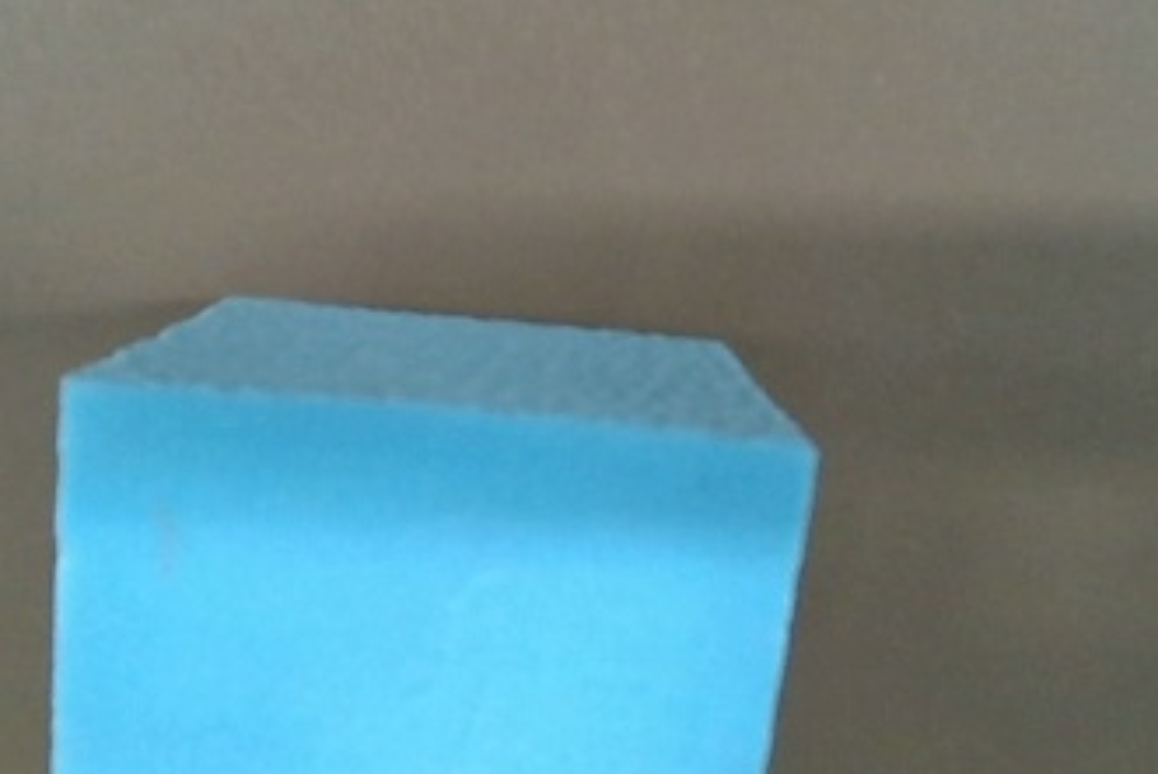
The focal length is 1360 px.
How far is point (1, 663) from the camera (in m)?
0.179
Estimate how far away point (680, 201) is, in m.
0.168
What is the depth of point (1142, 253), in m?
0.169
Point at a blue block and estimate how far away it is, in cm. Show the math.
Pixel: (428, 590)
Endpoints: (56, 695), (768, 750)
Apparent size = sqrt((768 - 56)**2 + (750 - 695)**2) = 714 px
True size ~ 5.8 cm
Depth = focal length * true size / apparent size = 1360 * 5.8 / 714 = 11.0 cm
